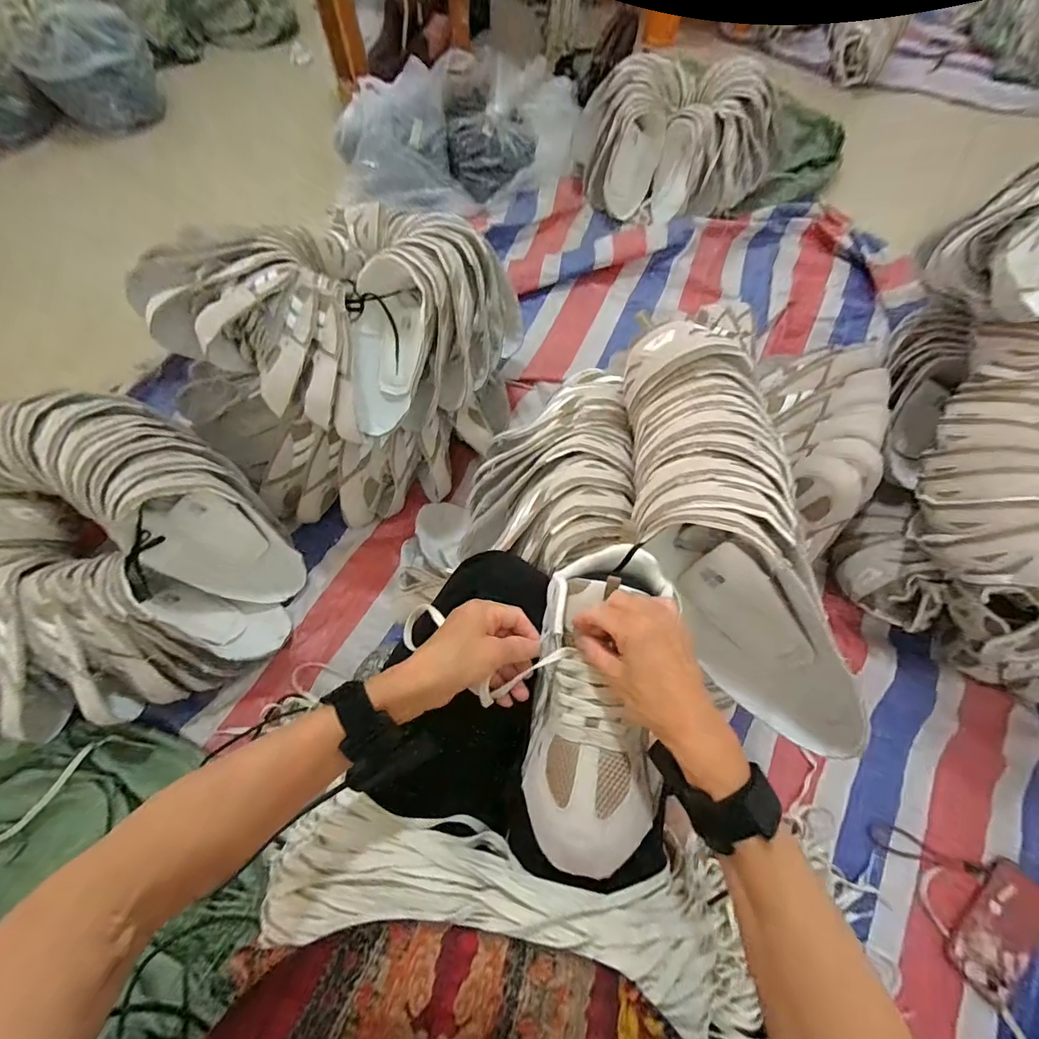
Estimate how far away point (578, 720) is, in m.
0.352
